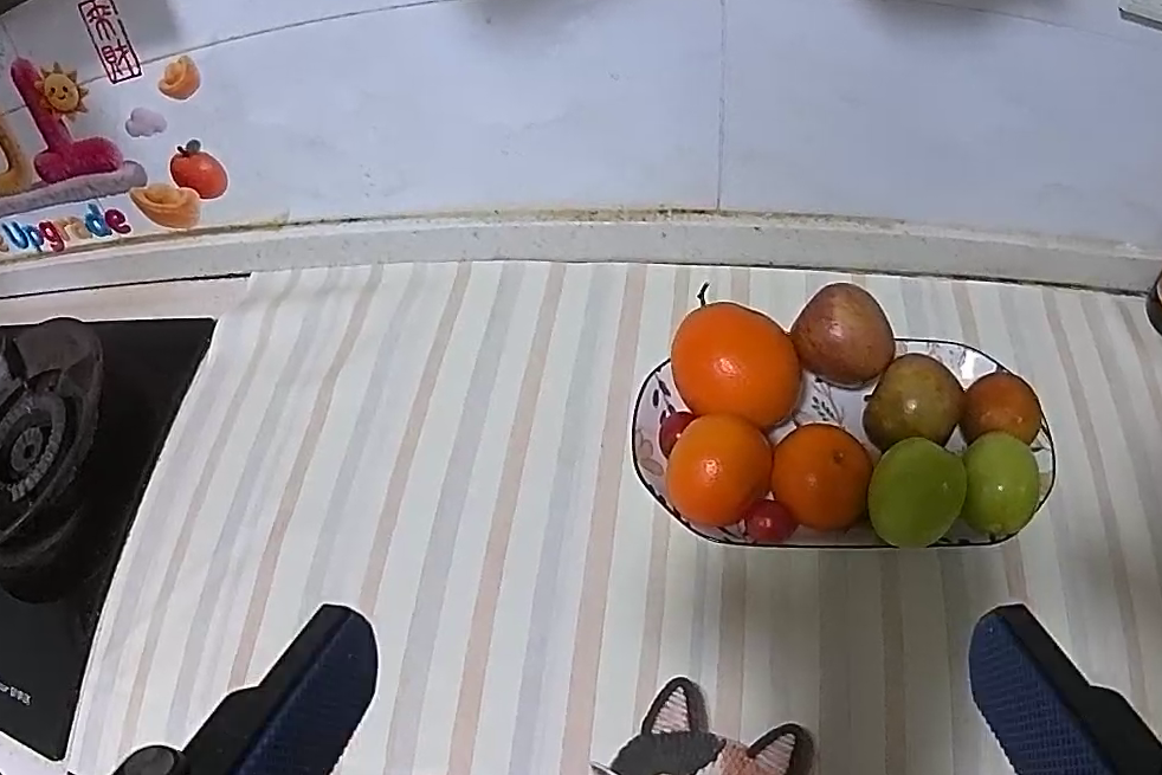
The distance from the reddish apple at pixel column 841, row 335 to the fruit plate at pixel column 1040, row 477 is 15.4 cm.
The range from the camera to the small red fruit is 41.0 cm.
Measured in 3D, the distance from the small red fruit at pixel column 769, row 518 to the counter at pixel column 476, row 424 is 22.4 cm.
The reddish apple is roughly 6.6 cm across.
